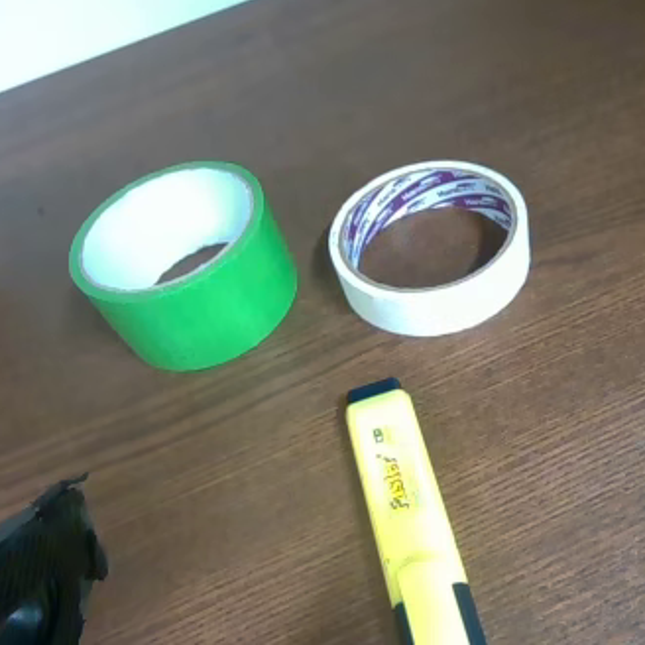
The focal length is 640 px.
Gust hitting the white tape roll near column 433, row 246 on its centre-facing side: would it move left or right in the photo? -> right
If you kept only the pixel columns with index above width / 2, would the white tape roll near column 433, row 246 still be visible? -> yes
